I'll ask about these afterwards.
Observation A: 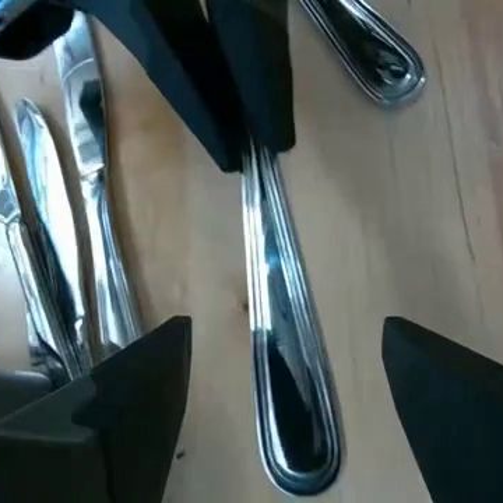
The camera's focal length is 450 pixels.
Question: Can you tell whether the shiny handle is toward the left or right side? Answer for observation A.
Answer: right

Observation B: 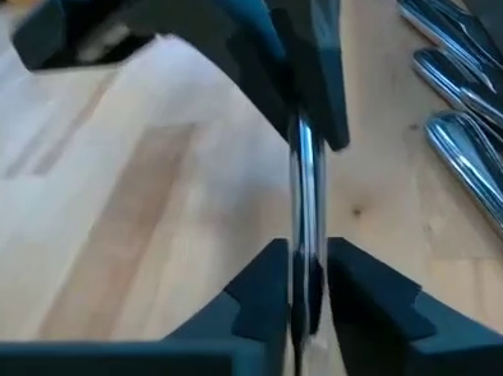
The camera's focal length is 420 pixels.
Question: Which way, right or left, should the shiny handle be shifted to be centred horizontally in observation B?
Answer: left

